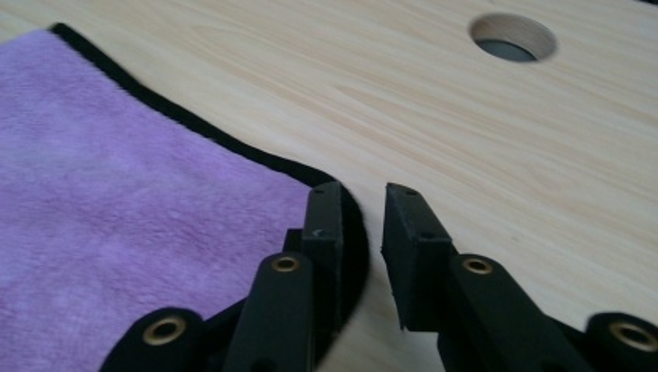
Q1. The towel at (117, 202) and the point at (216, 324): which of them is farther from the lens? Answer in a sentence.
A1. Between the towel at (117, 202) and the point at (216, 324), the more distant from the lens is the towel at (117, 202).

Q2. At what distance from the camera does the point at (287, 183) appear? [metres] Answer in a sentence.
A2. The range from the camera to the point at (287, 183) is 0.123m.

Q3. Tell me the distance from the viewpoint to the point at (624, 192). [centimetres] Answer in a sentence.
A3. The distance between the lens and the point at (624, 192) is 13.8cm.

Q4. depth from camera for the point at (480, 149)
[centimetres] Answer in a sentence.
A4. From where the picture was taken, the point at (480, 149) is about 15.0cm away.

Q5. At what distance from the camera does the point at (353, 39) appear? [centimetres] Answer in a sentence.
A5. The camera is separated from the point at (353, 39) by 19.4cm.

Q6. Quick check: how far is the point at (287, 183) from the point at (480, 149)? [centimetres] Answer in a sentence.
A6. The point at (287, 183) and the point at (480, 149) are 8.8cm apart.

